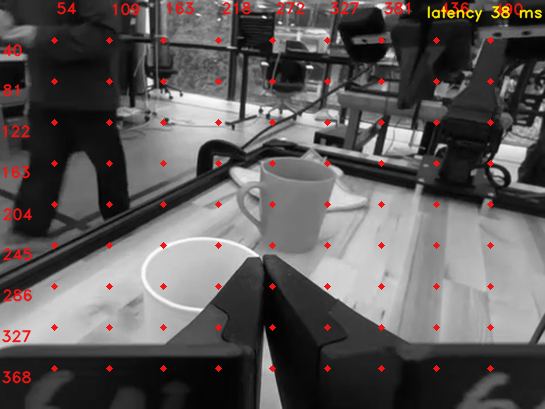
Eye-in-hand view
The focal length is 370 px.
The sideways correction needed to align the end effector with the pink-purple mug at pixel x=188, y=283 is 4cm to the left.
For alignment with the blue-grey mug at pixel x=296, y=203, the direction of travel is right.
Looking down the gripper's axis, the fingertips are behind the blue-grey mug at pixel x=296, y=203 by 29cm.
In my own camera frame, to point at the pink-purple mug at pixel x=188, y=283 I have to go down.
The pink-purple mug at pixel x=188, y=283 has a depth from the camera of 29cm.
